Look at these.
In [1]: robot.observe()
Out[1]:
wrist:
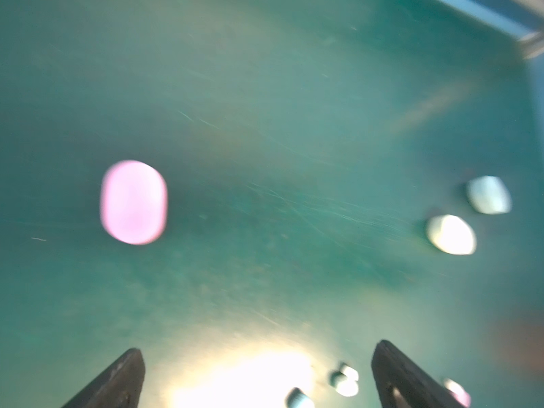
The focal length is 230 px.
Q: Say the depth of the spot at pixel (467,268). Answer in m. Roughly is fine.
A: 0.37
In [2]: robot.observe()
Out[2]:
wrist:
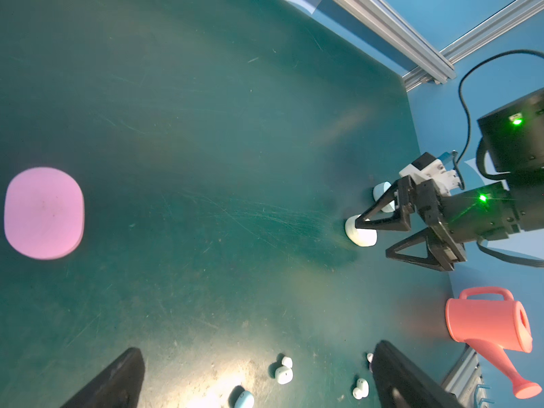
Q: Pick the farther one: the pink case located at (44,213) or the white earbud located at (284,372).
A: white earbud
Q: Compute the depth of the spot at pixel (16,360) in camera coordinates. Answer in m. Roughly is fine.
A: 0.13
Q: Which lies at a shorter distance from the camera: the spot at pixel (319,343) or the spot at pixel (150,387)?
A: spot at pixel (150,387)
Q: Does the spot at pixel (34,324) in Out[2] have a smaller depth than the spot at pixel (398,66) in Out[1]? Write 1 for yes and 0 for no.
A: 1
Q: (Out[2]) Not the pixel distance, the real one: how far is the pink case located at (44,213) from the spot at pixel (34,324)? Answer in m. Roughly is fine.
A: 0.07
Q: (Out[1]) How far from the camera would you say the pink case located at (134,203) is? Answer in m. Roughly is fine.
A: 0.16
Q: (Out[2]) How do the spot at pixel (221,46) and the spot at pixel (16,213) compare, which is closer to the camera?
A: spot at pixel (16,213)
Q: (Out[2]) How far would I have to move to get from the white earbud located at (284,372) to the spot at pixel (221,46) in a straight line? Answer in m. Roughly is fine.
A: 0.38
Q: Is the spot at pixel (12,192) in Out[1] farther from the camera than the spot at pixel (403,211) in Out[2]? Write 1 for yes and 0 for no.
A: 0
